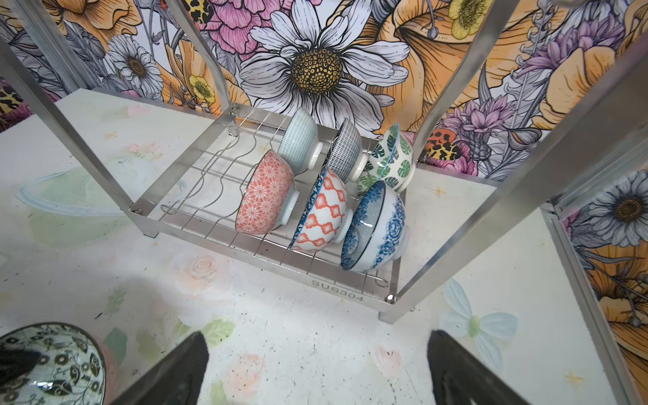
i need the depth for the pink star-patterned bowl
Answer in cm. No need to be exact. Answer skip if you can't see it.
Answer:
27 cm
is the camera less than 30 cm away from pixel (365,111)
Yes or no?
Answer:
no
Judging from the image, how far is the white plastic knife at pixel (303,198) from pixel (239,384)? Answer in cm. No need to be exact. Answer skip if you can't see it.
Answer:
skip
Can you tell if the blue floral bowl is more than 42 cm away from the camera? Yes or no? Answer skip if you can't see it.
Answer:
no
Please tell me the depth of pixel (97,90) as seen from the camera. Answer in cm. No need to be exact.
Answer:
61 cm
